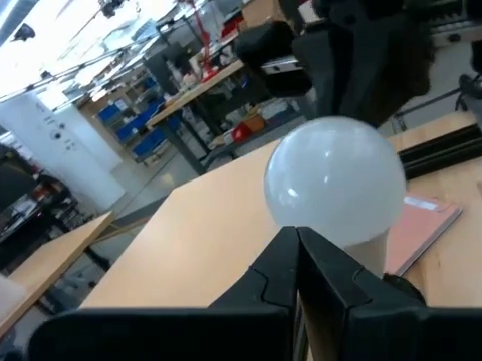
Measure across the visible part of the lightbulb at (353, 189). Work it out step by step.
True span ≈ 5.5 cm
Edges: (275, 150), (399, 213)
Span in pixels = √((399 - 275)² + (213 - 150)²) = 139 px
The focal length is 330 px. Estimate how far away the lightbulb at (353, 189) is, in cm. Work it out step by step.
Depth = focal length × true span / span in pixels = 330 × 5.5 / 139 = 13.1 cm
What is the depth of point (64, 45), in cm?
453.2
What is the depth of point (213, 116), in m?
3.17
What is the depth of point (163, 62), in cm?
277.2
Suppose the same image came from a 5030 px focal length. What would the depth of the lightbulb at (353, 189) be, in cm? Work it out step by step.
Depth = focal length × true span / span in pixels = 5030 × 5.5 / 139 = 199.0 cm
